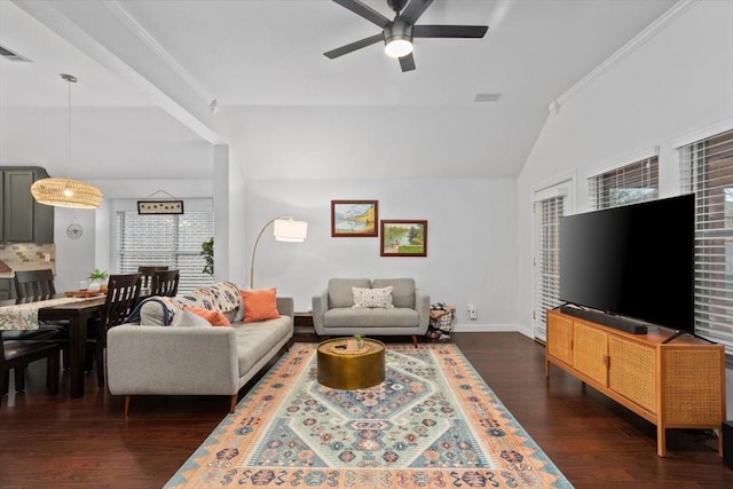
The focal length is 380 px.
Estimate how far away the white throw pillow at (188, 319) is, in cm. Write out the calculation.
Edges: (170, 324), (212, 325)
Physical span ≈ 32.7 cm
Span in pixels = √((212 - 170)² + (325 - 324)²) = 42 px
Depth = focal length × physical span / span in pixels = 380 × 32.7 / 42 = 295.9 cm
